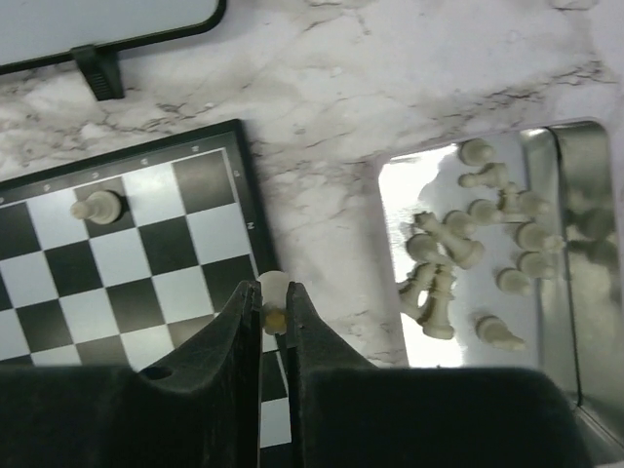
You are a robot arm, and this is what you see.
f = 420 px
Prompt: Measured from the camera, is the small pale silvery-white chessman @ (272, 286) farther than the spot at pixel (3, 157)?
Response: no

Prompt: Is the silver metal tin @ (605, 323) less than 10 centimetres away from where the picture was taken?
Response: no

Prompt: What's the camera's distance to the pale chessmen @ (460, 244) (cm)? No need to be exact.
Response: I'd say 25 centimetres.

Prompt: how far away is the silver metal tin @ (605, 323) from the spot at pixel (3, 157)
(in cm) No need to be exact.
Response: Approximately 38 centimetres.

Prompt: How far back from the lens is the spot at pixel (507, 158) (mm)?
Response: I'd say 259 millimetres.

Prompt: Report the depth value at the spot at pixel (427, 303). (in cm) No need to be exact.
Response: 27 centimetres or so.

